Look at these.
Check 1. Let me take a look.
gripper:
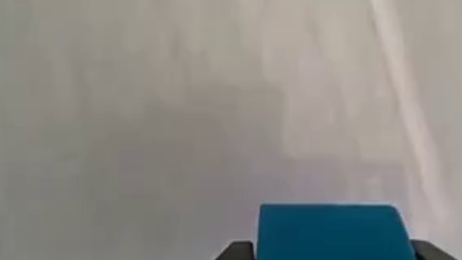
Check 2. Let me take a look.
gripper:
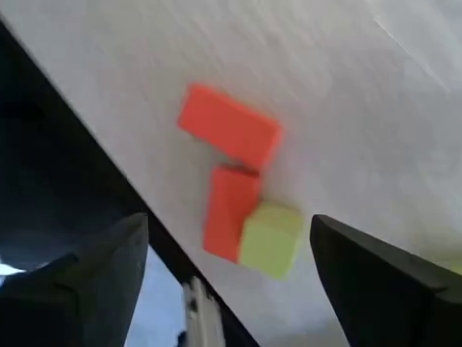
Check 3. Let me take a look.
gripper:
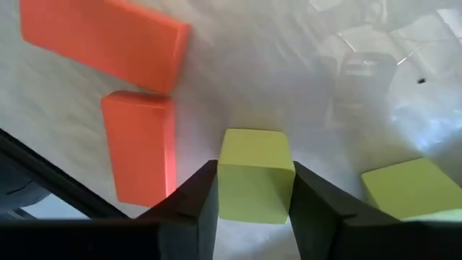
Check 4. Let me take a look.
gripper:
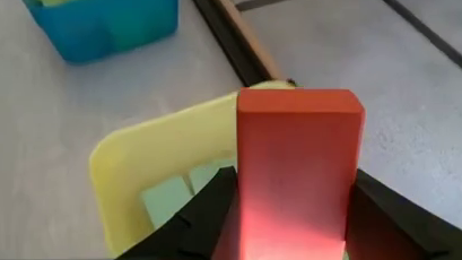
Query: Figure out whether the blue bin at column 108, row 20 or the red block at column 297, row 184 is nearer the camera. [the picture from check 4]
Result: the red block
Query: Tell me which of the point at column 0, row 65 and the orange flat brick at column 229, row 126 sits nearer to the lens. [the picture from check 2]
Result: the orange flat brick at column 229, row 126
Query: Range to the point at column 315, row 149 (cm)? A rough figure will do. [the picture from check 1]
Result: 16 cm
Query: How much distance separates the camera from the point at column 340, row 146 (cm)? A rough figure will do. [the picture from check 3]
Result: 11 cm
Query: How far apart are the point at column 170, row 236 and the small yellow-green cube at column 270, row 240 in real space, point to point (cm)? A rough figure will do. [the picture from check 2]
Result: 10 cm
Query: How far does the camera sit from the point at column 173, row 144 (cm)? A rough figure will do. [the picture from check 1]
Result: 16 cm
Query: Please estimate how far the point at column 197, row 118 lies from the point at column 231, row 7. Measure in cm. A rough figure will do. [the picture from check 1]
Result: 3 cm
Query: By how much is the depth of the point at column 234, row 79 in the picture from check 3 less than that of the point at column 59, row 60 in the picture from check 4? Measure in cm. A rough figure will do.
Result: 24 cm
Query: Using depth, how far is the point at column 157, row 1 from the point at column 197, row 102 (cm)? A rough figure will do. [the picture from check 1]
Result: 3 cm
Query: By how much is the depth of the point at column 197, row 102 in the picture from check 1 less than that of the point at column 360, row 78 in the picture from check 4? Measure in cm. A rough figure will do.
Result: 132 cm
